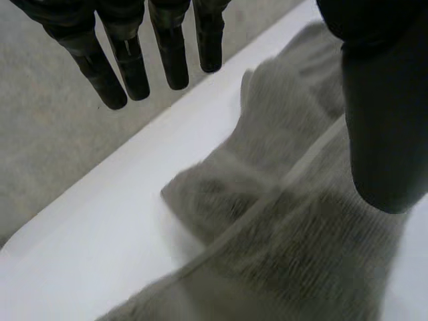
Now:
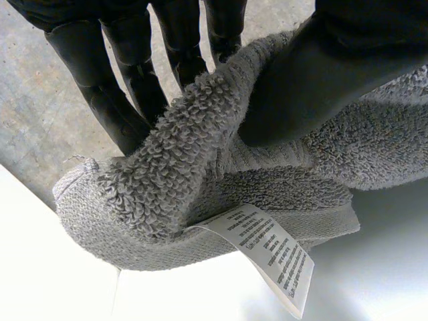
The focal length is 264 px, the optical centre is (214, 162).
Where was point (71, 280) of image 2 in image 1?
out of view
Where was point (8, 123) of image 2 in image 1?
out of view
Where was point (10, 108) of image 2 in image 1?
out of view
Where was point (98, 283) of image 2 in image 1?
out of view
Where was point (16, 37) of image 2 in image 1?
out of view
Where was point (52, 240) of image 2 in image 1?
out of view
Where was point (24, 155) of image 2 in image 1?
out of view
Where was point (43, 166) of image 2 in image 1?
out of view
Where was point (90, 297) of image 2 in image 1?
out of view
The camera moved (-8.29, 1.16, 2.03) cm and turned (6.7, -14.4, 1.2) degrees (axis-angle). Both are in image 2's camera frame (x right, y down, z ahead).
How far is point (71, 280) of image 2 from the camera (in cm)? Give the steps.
Same point in image 1: out of view, so can't triangulate
Depth by eye ≈ 44.8 cm
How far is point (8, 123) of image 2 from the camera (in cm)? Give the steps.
Same point in image 1: out of view, so can't triangulate
Depth by eye ≈ 51.9 cm
